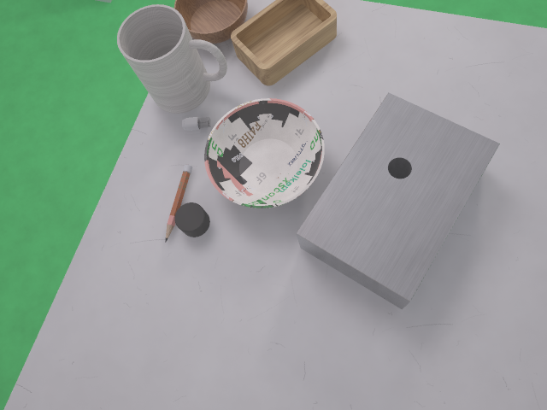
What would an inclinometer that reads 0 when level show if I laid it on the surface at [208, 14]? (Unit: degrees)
0°
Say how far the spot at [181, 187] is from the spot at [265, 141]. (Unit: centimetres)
12.0 cm
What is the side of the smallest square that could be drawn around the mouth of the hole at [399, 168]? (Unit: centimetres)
2.5 cm
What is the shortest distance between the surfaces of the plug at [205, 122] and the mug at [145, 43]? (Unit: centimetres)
1.7 cm
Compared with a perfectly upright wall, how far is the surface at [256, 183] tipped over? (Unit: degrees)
90°
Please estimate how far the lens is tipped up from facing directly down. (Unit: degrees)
21°
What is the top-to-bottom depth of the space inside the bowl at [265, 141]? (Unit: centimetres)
4.0 cm
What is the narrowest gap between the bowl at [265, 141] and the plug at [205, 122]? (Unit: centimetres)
3.9 cm
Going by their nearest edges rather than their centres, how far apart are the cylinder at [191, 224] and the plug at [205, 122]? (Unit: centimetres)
11.0 cm
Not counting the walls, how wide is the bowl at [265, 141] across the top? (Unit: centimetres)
13.6 cm
